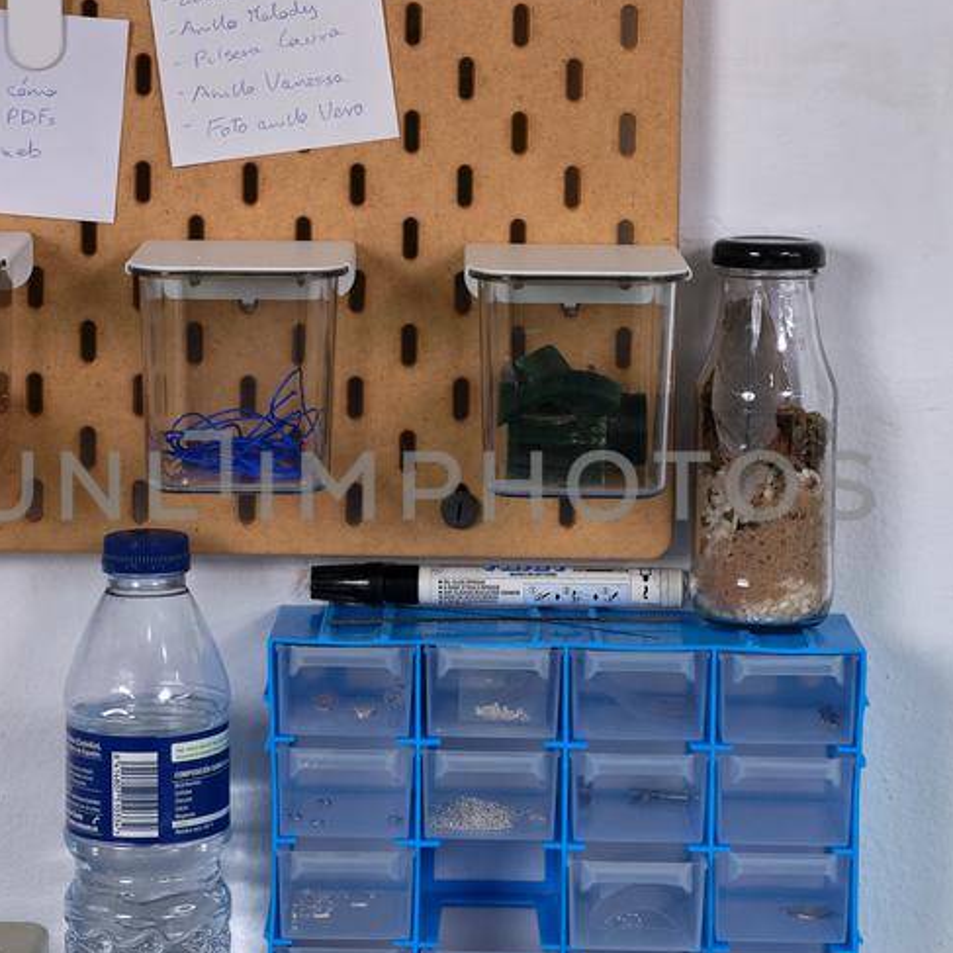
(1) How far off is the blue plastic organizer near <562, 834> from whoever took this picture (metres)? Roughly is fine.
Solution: 1.3m.
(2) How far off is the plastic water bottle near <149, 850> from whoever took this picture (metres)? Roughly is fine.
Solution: 1.3m.
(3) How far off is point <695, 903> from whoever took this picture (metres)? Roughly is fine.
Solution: 1.3m.
